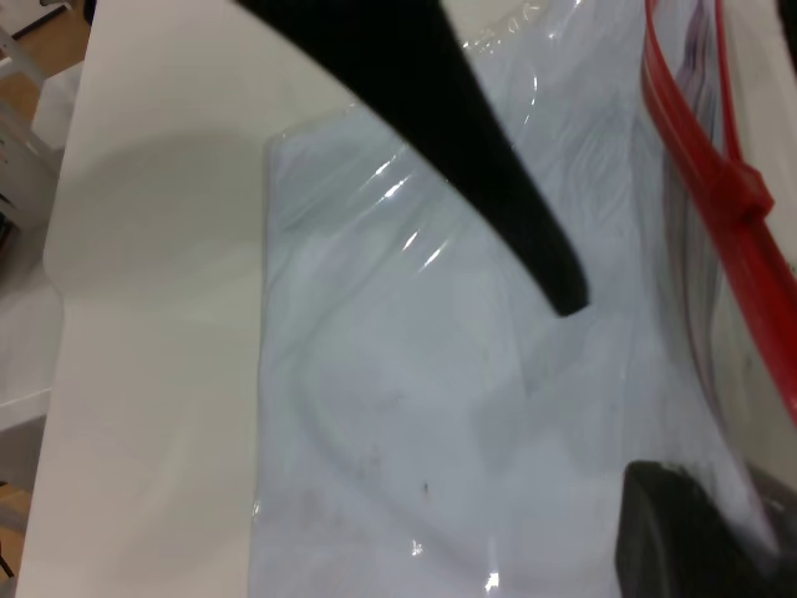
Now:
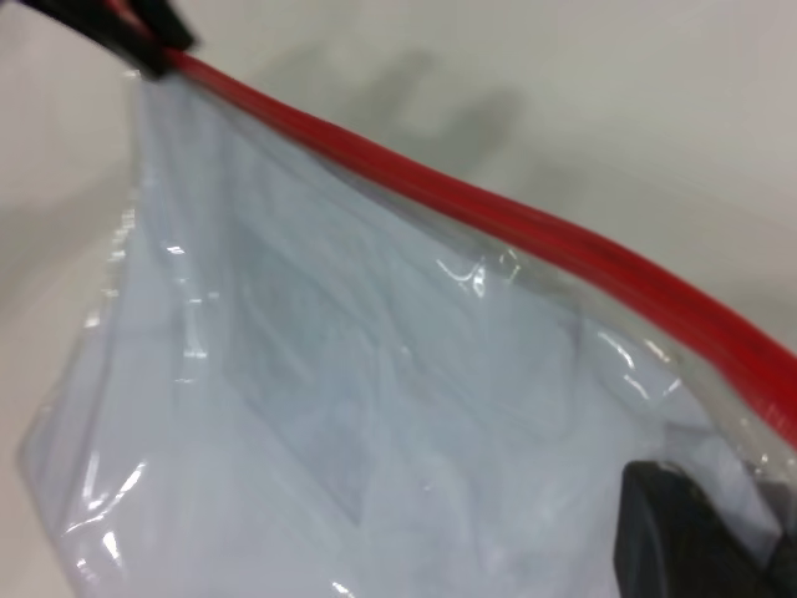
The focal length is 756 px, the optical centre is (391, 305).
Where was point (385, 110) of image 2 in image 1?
out of view
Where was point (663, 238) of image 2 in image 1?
out of view
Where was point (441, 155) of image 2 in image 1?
out of view
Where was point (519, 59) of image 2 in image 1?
out of view
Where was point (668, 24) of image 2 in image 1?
out of view
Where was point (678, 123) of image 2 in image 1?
out of view
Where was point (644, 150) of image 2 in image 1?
out of view
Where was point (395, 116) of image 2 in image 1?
out of view
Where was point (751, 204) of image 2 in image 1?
out of view
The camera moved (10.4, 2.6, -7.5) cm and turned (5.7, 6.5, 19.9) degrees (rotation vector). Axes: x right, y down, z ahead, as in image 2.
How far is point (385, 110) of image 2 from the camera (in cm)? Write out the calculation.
In image 1: out of view, so can't triangulate
Estimated depth ≈ 34.2 cm
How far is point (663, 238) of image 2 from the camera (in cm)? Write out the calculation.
In image 1: out of view, so can't triangulate
Estimated depth ≈ 24.3 cm
